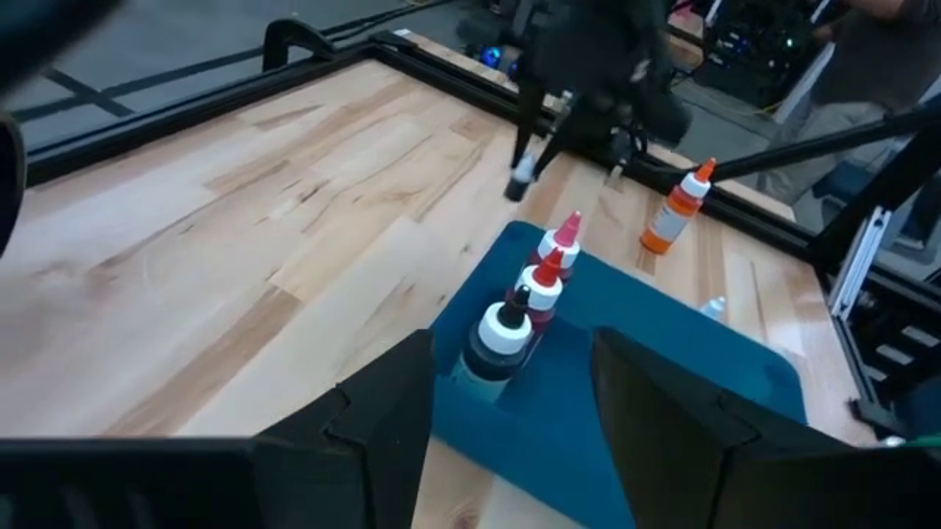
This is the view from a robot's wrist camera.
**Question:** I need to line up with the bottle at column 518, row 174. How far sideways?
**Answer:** Right: 3 centimetres

